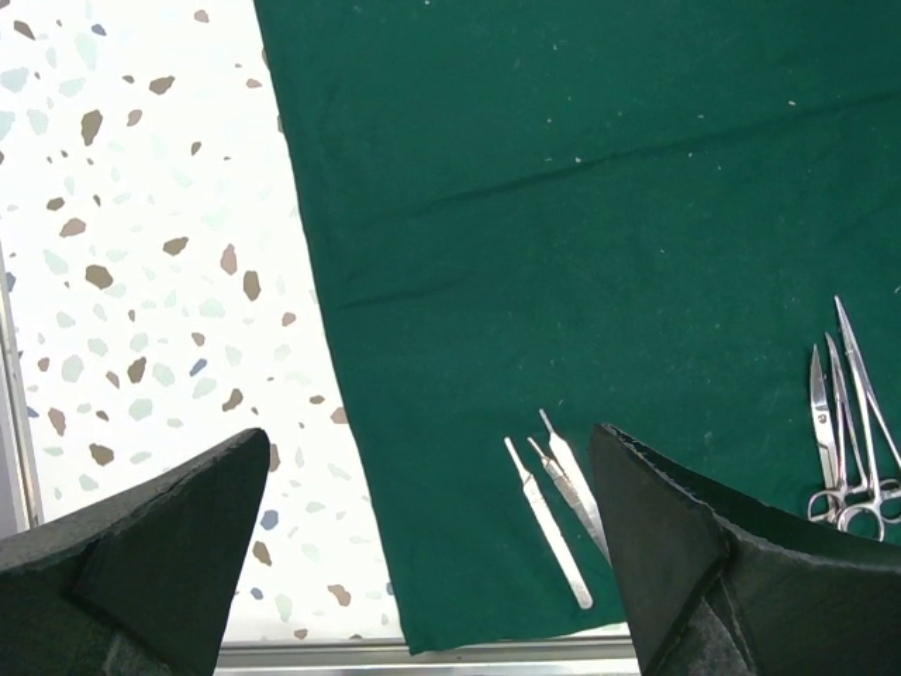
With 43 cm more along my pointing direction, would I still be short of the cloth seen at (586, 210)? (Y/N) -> N.
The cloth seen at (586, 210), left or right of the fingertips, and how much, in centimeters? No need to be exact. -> right 9
